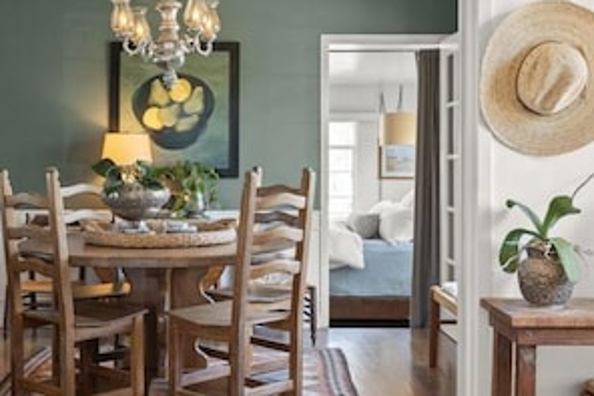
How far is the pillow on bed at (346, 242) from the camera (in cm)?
679.3
